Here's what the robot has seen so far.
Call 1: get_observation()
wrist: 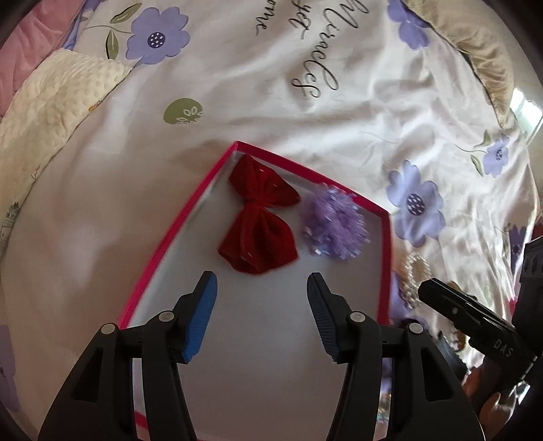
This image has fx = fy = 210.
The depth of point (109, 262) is 6 inches.
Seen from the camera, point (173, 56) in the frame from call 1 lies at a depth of 11 inches.
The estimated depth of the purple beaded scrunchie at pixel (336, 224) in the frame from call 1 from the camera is 8 inches.
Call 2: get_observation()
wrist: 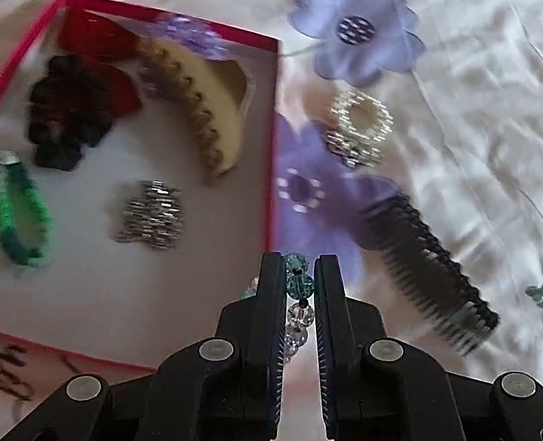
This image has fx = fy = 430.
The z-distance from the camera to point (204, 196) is 12 inches.
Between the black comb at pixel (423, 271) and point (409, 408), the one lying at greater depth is the black comb at pixel (423, 271).
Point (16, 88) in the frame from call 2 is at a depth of 11 inches.
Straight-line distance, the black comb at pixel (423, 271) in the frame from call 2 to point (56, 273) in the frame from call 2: 10 inches.
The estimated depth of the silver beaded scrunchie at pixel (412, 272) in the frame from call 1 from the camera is 9 inches.
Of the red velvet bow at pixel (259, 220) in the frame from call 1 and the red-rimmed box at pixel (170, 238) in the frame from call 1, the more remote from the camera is the red velvet bow.
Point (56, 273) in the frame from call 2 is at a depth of 9 inches.
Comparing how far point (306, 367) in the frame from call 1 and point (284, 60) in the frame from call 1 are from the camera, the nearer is point (306, 367) in the frame from call 1.
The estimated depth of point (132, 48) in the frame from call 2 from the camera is 13 inches.
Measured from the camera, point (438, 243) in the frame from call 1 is 10 inches away.
